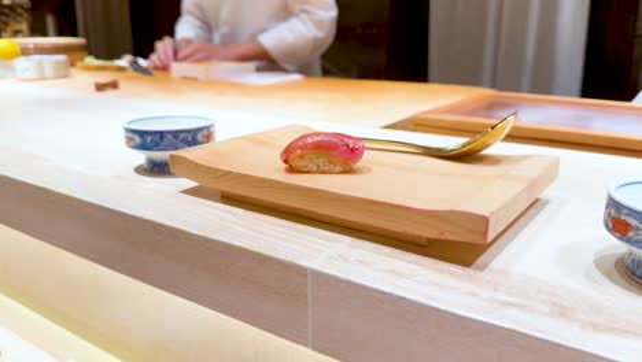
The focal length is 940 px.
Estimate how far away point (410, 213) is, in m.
0.622
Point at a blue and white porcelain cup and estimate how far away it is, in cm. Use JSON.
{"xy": [166, 137], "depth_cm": 76.1}
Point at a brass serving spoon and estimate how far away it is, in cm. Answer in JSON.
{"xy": [461, 147], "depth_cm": 71.5}
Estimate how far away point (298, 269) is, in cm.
62.2
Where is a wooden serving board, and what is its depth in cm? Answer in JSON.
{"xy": [376, 187], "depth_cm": 65.7}
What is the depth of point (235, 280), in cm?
65.5
